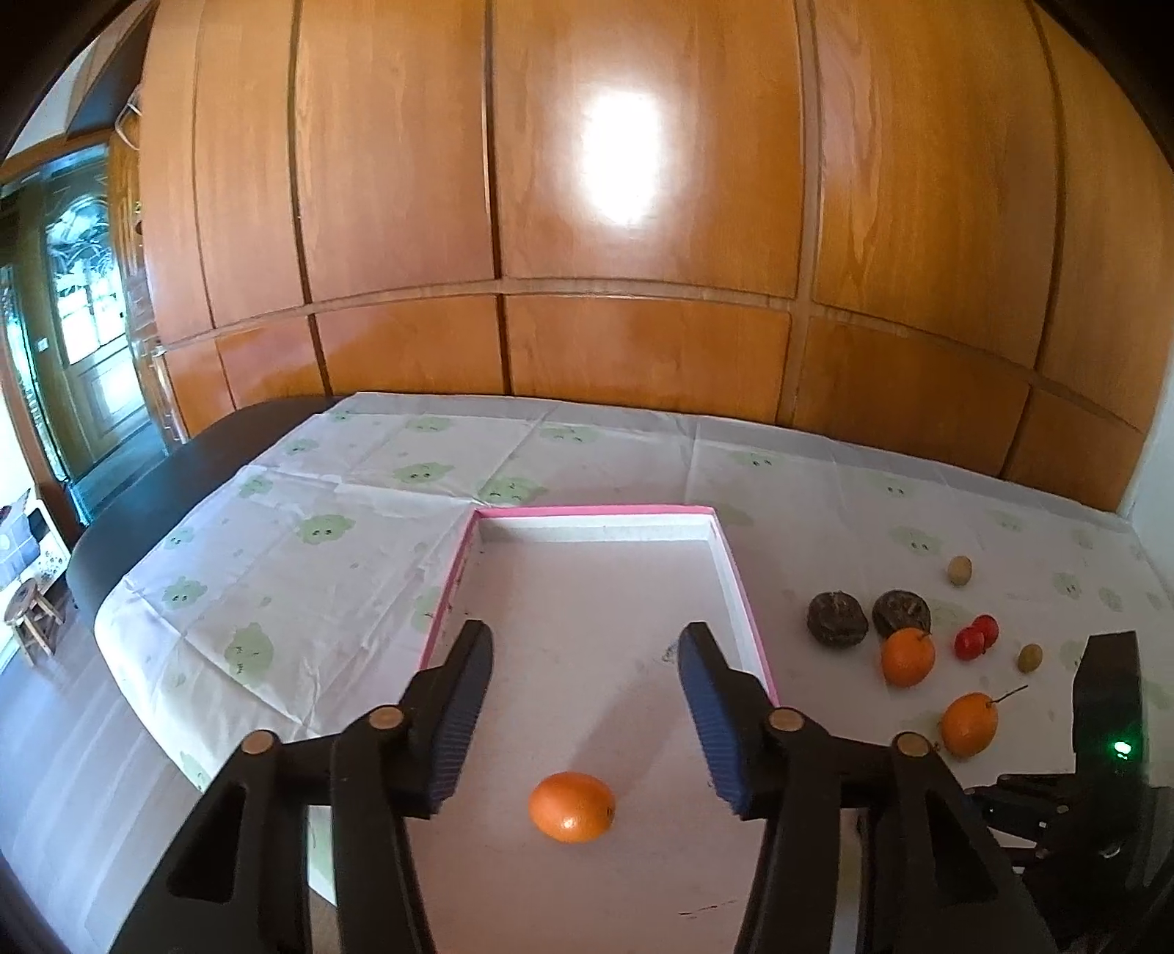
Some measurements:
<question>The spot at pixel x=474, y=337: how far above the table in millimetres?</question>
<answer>Measured up from the table, the spot at pixel x=474, y=337 is at 83 millimetres.</answer>
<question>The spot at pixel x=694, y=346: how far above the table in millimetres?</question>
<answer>The spot at pixel x=694, y=346 is 83 millimetres above the table.</answer>
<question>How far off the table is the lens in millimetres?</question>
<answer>The lens's height over the table is 229 millimetres.</answer>
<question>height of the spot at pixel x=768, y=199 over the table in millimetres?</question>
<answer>The spot at pixel x=768, y=199 is 279 millimetres above the table.</answer>
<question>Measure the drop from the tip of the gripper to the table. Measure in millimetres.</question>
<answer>The fingertips are 124 millimetres off the table.</answer>
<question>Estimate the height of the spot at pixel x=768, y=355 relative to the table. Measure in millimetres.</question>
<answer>Measured up from the table, the spot at pixel x=768, y=355 is at 83 millimetres.</answer>
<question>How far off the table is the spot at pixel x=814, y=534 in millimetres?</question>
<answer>Relative to the table, the height of the spot at pixel x=814, y=534 is 0 millimetres.</answer>
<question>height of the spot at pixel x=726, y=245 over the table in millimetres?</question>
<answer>Measured up from the table, the spot at pixel x=726, y=245 is at 215 millimetres.</answer>
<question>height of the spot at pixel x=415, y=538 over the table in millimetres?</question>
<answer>The spot at pixel x=415, y=538 is 0 millimetres above the table.</answer>
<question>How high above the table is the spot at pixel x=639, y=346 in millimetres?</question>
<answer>The spot at pixel x=639, y=346 is 76 millimetres above the table.</answer>
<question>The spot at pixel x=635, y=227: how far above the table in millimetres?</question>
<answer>The spot at pixel x=635, y=227 is 230 millimetres above the table.</answer>
